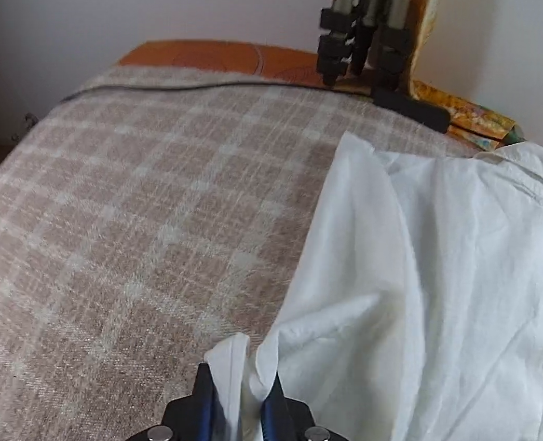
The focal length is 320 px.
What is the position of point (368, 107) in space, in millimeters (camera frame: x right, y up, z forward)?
(87, 103, 264)

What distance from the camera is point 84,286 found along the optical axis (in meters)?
0.165

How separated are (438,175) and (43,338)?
27.8cm

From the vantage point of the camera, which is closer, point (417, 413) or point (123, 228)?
point (417, 413)

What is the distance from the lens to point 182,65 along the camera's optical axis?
31.3 cm

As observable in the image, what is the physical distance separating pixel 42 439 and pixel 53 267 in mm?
111

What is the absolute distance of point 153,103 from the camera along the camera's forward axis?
26.9 cm

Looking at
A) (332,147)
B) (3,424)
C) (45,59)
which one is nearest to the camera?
(3,424)

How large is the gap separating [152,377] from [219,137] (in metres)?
0.174

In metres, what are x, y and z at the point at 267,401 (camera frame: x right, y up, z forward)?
(0.000, -0.056, 0.088)

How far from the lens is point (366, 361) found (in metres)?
0.130

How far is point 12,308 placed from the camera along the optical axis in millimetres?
155

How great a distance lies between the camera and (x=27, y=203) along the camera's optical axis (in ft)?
0.679

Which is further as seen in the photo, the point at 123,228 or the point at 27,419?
the point at 123,228

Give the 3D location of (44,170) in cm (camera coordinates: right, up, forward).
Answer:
(-19.4, 5.5, 22.8)

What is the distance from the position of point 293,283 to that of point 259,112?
15.8 centimetres

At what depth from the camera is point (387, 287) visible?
145mm

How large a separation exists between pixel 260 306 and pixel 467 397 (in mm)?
123

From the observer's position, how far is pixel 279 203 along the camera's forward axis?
199mm

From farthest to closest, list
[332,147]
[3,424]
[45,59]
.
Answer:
[45,59] → [332,147] → [3,424]

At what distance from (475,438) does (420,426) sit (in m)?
0.043

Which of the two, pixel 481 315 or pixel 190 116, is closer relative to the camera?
pixel 481 315

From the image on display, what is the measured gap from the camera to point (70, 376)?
13.4 centimetres
